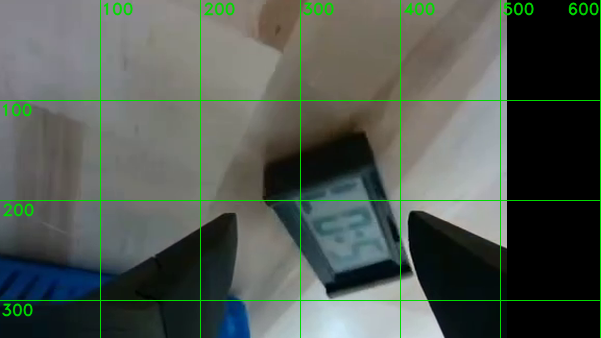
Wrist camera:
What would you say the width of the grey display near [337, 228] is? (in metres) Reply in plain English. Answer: The width of the grey display near [337, 228] is 0.035 metres.
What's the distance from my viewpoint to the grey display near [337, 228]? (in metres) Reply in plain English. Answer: In this image, the depth of the grey display near [337, 228] is roughly 0.116 metres.
